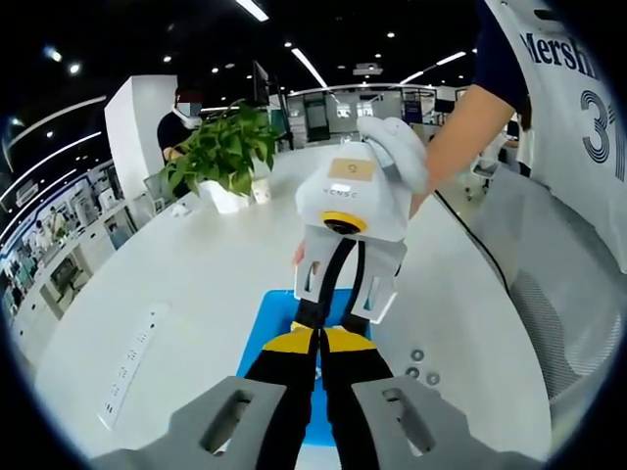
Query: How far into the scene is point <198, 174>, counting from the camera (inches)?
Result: 18.9 in.
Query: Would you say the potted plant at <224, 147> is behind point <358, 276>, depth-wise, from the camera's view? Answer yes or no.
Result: Yes.
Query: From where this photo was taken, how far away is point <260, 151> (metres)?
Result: 0.537 m.
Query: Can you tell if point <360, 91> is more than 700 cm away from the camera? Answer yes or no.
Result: No.
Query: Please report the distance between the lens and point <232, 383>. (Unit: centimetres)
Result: 5.1 cm.
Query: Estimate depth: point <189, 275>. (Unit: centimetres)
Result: 37.0 cm.
